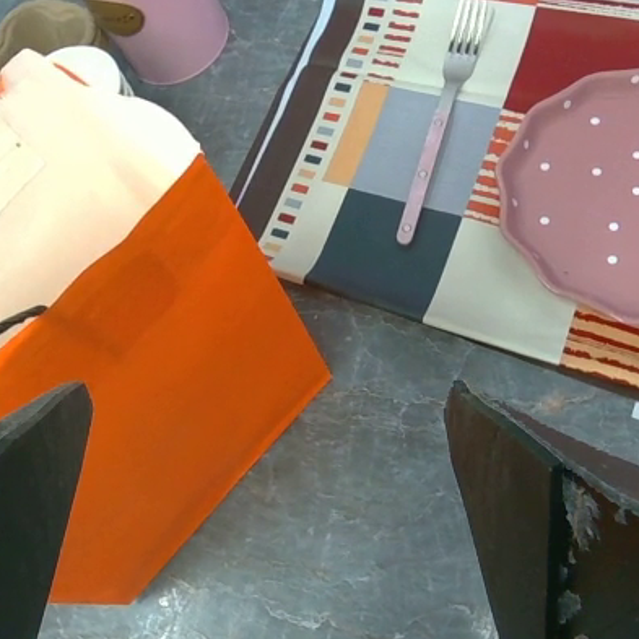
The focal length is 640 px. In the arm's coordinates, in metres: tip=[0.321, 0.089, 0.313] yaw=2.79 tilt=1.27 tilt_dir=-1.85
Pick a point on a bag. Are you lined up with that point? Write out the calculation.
Bag: at (73, 199)
Where the gripper would land if it went straight down: (379, 513)
Offset right in the picture ≈ -0.104 m
Offset up in the picture ≈ 0.115 m
Picture right, in the arm's axes = (cos(yaw), sin(yaw)) = (cos(2.79), sin(2.79)) = (-0.939, 0.344)
Picture up, in the arm's axes = (-sin(yaw), cos(yaw)) = (-0.344, -0.939)
Move = offset right × picture right + offset up × picture up = -0.104 × (-0.939, 0.344) + 0.115 × (-0.344, -0.939) = (0.058, -0.144) m
New position = tip + move = (0.321, 0.089) + (0.058, -0.144) = (0.379, -0.055) m
Length of the move = √(0.058² + (-0.144)²) = 0.155 m
Lined up (within 0.02 m)? 0.155 ≥ 0.02, so no
